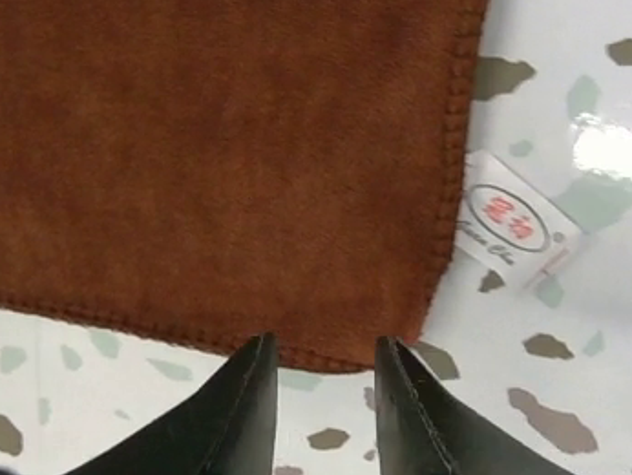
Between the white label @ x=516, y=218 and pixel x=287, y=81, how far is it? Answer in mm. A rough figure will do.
67 mm

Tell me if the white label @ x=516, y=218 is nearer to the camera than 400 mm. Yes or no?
yes

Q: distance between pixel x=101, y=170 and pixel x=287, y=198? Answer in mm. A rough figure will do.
53 mm

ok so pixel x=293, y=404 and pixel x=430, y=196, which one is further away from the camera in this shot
pixel x=293, y=404

